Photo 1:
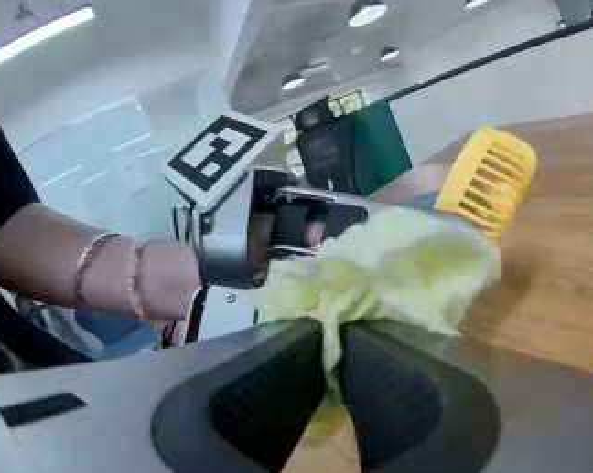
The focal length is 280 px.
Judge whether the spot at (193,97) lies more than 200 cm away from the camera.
Yes
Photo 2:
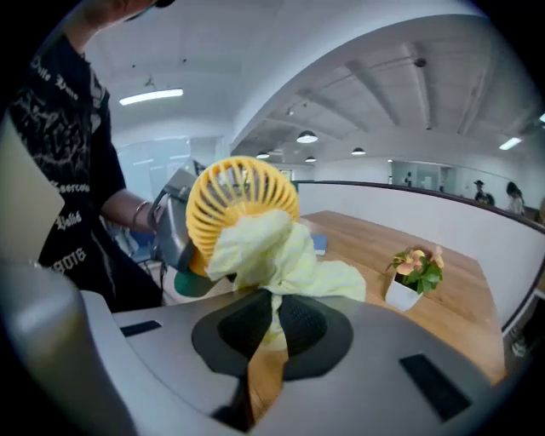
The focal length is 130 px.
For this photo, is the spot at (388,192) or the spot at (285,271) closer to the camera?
The spot at (285,271)
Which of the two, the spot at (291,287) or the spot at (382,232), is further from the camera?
The spot at (382,232)
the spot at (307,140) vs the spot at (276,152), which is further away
The spot at (276,152)
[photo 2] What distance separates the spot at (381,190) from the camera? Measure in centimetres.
About 61 cm
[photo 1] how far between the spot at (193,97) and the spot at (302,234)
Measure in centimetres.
About 415 cm
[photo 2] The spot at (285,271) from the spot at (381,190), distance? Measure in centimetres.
About 82 cm
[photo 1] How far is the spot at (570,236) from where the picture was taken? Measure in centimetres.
About 23 cm
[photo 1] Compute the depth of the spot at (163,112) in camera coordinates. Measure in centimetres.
About 344 cm
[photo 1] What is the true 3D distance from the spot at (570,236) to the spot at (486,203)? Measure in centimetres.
About 23 cm
